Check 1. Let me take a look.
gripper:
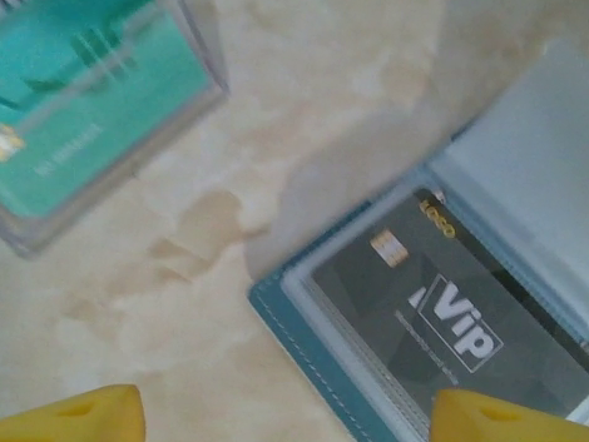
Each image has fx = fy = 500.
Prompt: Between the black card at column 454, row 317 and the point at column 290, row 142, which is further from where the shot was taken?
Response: The point at column 290, row 142

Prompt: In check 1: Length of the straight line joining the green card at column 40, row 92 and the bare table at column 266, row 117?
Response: 8.4 cm

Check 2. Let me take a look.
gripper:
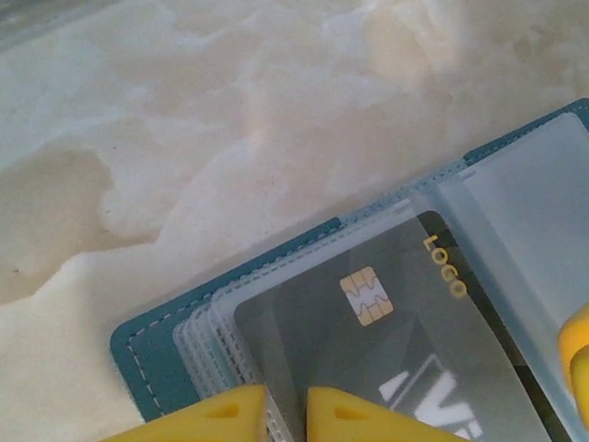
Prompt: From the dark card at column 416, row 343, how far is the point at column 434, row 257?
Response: 2.0 cm

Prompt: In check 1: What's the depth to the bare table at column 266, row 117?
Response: 20.5 cm

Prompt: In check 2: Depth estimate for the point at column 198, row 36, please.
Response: 12.4 cm

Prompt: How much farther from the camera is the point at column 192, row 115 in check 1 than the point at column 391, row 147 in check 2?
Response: 6.8 cm

